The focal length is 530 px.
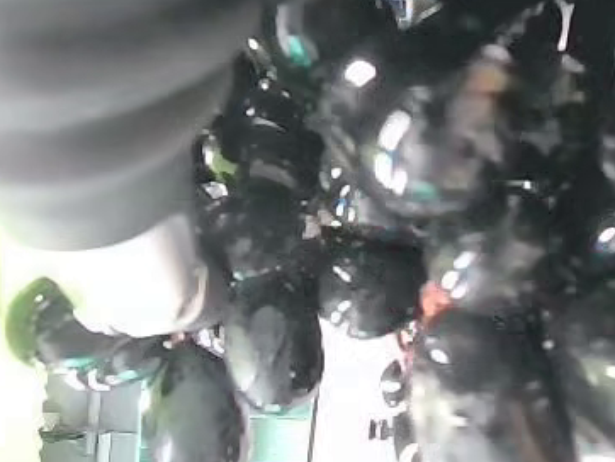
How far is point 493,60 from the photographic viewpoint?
0.226 feet

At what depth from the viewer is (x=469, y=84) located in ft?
0.220

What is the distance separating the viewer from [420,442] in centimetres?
7.6

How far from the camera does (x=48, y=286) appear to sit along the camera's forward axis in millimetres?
120

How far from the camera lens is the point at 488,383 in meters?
0.070

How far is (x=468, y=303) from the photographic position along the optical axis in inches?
2.90

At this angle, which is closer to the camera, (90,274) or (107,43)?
(107,43)

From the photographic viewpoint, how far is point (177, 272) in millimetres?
85

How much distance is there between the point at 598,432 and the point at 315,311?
0.053 metres

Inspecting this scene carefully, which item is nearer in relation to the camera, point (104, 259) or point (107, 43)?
point (107, 43)

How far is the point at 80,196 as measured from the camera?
0.065 m

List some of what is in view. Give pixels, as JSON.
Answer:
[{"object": "grapes", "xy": [522, 303]}]

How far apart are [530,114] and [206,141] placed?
0.061 metres

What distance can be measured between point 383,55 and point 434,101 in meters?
0.011

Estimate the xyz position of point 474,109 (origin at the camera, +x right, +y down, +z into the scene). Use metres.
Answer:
(0.021, -0.016, 0.067)

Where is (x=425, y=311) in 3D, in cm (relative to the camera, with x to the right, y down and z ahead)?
(1.8, 1.2, 7.9)

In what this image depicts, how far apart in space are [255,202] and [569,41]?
5.9 centimetres
